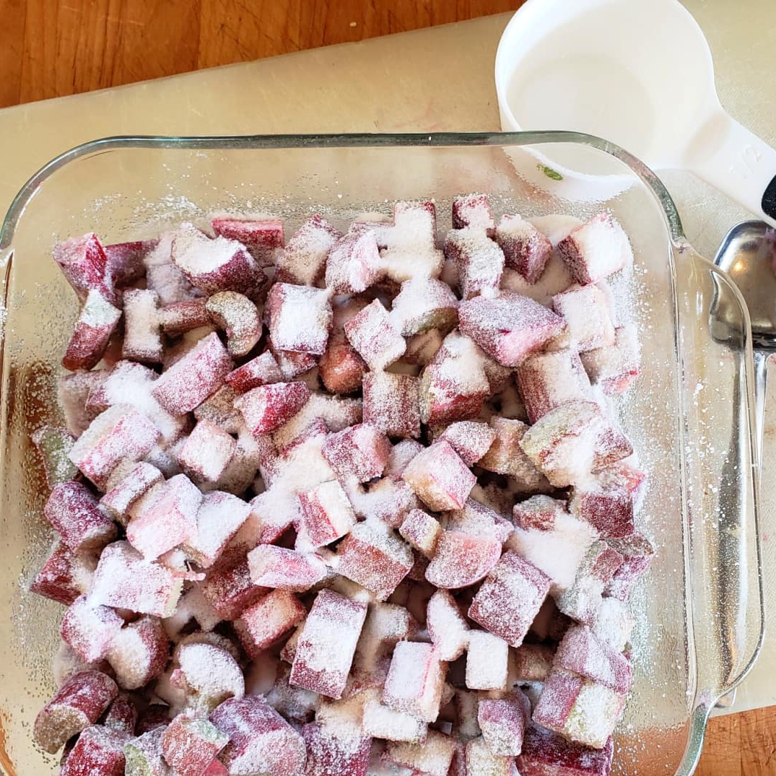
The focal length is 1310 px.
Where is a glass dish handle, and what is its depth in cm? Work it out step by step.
Location: (721, 476)
Edge pixels: (711, 264), (728, 690)
Apparent size = √((728 − 711)² + (690 − 264)²) = 426 px
Real size ≈ 14.0 cm
Depth = focal length × real size / apparent size = 1310 × 14.0 / 426 = 43.1 cm
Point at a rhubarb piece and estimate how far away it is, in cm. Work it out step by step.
Location: (73, 709)
Edge pixels: (37, 743), (107, 676)
Apparent size = √((107 − 37)² + (743 − 676)²) = 97 px
Real size ≈ 3.0 cm
Depth = focal length × real size / apparent size = 1310 × 3.0 / 97 = 40.5 cm
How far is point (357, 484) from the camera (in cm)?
40.9
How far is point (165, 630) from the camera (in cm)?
42.1
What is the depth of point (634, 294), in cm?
43.8
